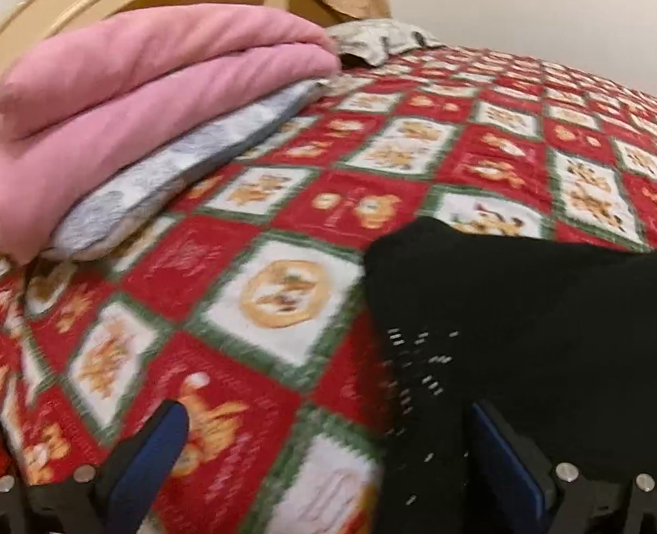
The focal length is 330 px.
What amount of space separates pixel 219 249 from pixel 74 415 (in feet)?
0.522

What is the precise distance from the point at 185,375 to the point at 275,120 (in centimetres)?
35.4

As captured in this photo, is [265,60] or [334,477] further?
[265,60]

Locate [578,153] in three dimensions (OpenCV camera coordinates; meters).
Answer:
(0.274, -0.136, 0.273)

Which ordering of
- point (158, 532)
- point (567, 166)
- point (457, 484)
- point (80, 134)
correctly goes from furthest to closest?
point (567, 166) → point (80, 134) → point (158, 532) → point (457, 484)

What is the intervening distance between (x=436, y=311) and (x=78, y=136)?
0.314 meters

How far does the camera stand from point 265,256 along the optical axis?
212mm

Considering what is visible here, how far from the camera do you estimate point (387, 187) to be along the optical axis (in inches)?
9.83

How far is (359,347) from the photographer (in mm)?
151

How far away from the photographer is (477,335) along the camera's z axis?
0.110m

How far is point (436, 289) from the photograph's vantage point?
0.418 feet

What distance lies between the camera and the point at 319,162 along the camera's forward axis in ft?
1.009

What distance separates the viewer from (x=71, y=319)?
0.725ft

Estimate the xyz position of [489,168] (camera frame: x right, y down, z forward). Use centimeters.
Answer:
(13.9, -8.9, 25.5)

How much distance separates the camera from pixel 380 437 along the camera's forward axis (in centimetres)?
11.9

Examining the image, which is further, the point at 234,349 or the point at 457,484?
the point at 234,349

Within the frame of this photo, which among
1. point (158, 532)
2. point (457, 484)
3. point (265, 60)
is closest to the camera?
point (457, 484)

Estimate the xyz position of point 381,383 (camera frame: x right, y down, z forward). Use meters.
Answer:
(0.023, 0.050, 0.136)

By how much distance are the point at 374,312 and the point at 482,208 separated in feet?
0.436

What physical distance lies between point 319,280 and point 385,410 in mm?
85

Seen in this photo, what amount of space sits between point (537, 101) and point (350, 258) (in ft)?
1.536

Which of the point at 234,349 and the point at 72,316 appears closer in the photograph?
the point at 234,349

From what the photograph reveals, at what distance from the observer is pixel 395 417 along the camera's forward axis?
0.101 meters
